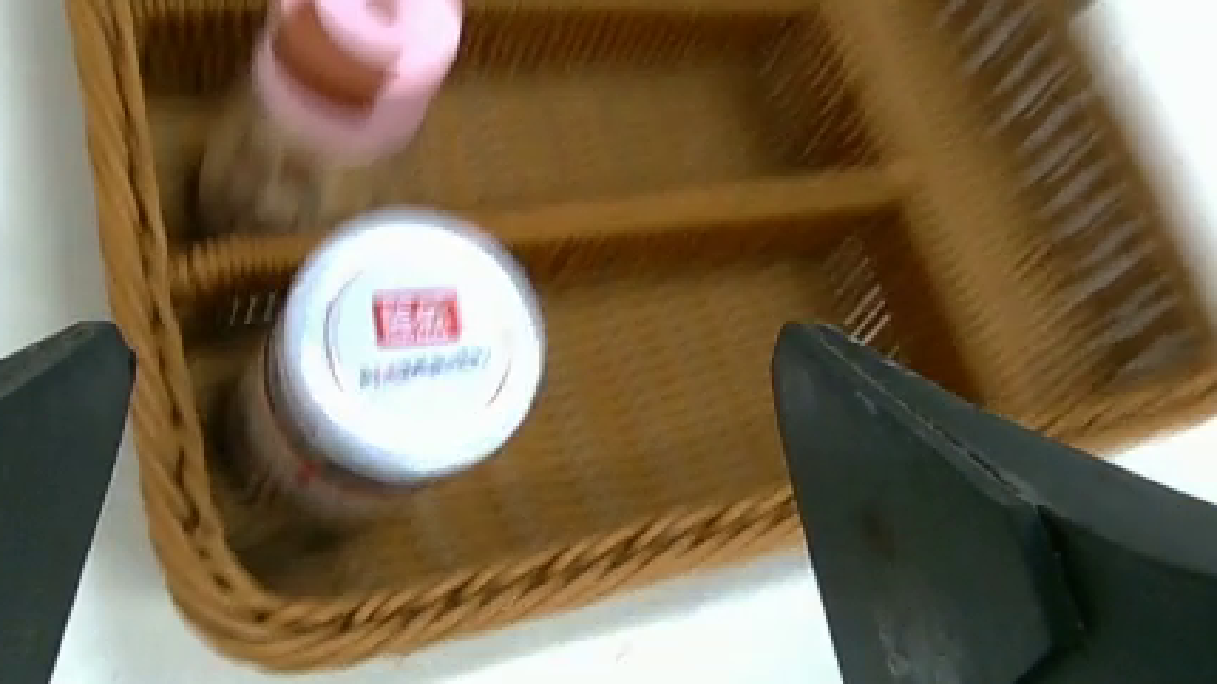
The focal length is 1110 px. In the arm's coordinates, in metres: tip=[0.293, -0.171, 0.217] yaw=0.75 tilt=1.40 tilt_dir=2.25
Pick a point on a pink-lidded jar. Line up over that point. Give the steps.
Pink-lidded jar: pixel (367, 4)
Going straight down, the gripper lands at: (252, 564)
Error right in the image ≈ 0.006 m
Error up in the image ≈ 0.130 m
Image right, in the arm's axes = (cos(yaw), sin(yaw)) = (cos(0.75), sin(0.75)) = (0.732, 0.682)
Image up, in the arm's axes = (-sin(yaw), cos(yaw)) = (-0.682, 0.732)
Move = error right × image right + error up × image up = 0.006 × (0.732, 0.682) + 0.130 × (-0.682, 0.732) = (-0.084, 0.099) m
New position = tip + move = (0.293, -0.171) + (-0.084, 0.099) = (0.209, -0.072) m
Length of the move = √((-0.084)² + 0.099²) = 0.130 m
Already lined up (within 0.02 m)? 0.130 ≥ 0.02, so no
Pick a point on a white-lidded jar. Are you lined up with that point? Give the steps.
White-lidded jar: pixel (398, 367)
Going straight down, the gripper lands at: (252, 564)
Error right in the image ≈ 0.023 m
Error up in the image ≈ 0.039 m
Image right, in the arm's axes = (cos(yaw), sin(yaw)) = (cos(0.75), sin(0.75)) = (0.732, 0.682)
Image up, in the arm's axes = (-sin(yaw), cos(yaw)) = (-0.682, 0.732)
Move = error right × image right + error up × image up = 0.023 × (0.732, 0.682) + 0.039 × (-0.682, 0.732) = (-0.010, 0.044) m
New position = tip + move = (0.293, -0.171) + (-0.010, 0.044) = (0.283, -0.127) m
Length of the move = √((-0.010)² + 0.044²) = 0.045 m
Lined up (within 0.02 m)? 0.045 ≥ 0.02, so no
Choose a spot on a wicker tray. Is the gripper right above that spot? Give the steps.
Wicker tray: pixel (858, 131)
Going straight down, the gripper lands at: (252, 564)
Error right in the image ≈ 0.212 m
Error up in the image ≈ 0.175 m
Image right, in the arm's axes = (cos(yaw), sin(yaw)) = (cos(0.75), sin(0.75)) = (0.732, 0.682)
Image up, in the arm's axes = (-sin(yaw), cos(yaw)) = (-0.682, 0.732)
Move = error right × image right + error up × image up = 0.212 × (0.732, 0.682) + 0.175 × (-0.682, 0.732) = (0.036, 0.273) m
New position = tip + move = (0.293, -0.171) + (0.036, 0.273) = (0.329, 0.102) m
Length of the move = √(0.036² + 0.273²) = 0.275 m
Lined up (within 0.02 m)? 0.275 ≥ 0.02, so no
